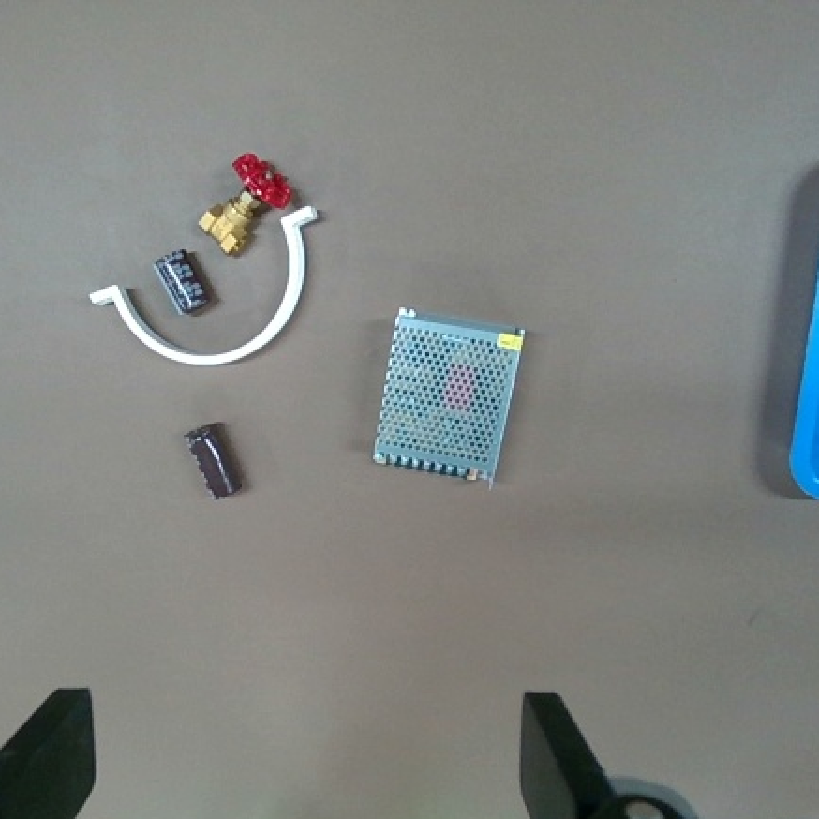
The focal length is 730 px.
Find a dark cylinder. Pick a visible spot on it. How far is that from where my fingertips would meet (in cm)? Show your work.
Where the fingertips would meet: at (307, 732), depth ≈ 16.4 cm
Dark cylinder: at (216, 460), depth ≈ 61.5 cm
Forward = object depth − fingertip depth = 61.5 − 16.4 = 45.1 cm
Right of the fingertips ≈ -10.5 cm
Down from the fingertips ≈ -6.0 cm
Total distance = √(forward² + right² + down²) = √(45.1² + (-10.5)² + (-6.0)²) = 46.7 cm
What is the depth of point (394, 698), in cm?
67.3
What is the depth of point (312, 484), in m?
0.64
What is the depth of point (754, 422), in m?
0.59
